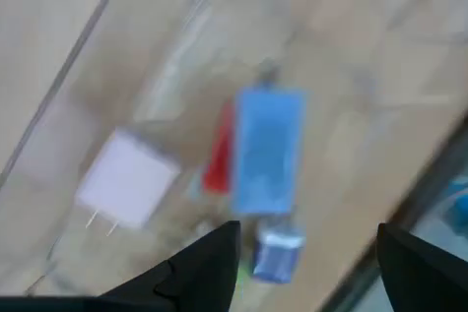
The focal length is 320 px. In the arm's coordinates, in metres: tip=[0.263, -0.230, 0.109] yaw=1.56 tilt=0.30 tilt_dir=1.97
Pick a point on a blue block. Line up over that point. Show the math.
Blue block: pixel (267, 149)
Going straight down, the gripper lands at: (277, 203)
Gap right in the image ~ -0.004 m
Gap up in the image ~ 0.026 m
Image right, in the arm's axes = (cos(yaw), sin(yaw)) = (cos(1.56), sin(1.56)) = (0.011, 1.000)
Image up, in the arm's axes = (-sin(yaw), cos(yaw)) = (-1.000, 0.011)
Move = gap right * image right + gap up * image up = -0.004 * (0.011, 1.000) + 0.026 * (-1.000, 0.011) = (-0.026, -0.004) m
Goal = tip + move = (0.263, -0.230) + (-0.026, -0.004) = (0.237, -0.234) m
Length of the move = sqrt((-0.026)**2 + (-0.004)**2) = 0.026 m
Lined up before moving (within 0.02 m)? 0.026 >= 0.02, so no
